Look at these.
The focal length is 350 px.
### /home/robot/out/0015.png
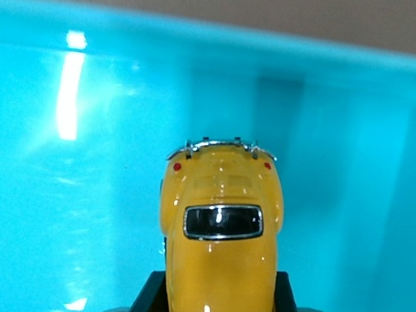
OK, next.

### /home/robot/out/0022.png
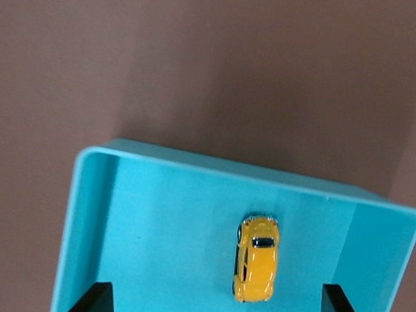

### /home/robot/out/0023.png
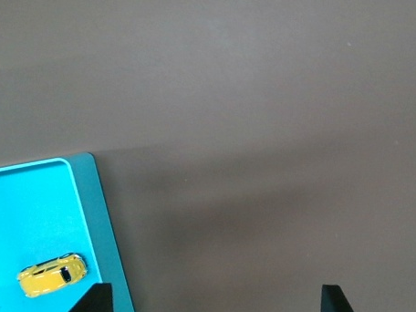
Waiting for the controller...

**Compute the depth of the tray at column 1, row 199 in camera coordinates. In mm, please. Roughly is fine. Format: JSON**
{"answer_mm": 594}

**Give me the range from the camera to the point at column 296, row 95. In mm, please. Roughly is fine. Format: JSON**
{"answer_mm": 539}

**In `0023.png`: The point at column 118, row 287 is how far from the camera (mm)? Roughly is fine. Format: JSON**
{"answer_mm": 563}

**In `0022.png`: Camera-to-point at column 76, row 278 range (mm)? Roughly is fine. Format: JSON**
{"answer_mm": 352}

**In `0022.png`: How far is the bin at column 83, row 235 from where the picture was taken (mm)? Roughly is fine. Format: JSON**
{"answer_mm": 342}

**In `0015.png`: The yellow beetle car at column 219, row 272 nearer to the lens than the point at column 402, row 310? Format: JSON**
{"answer": true}

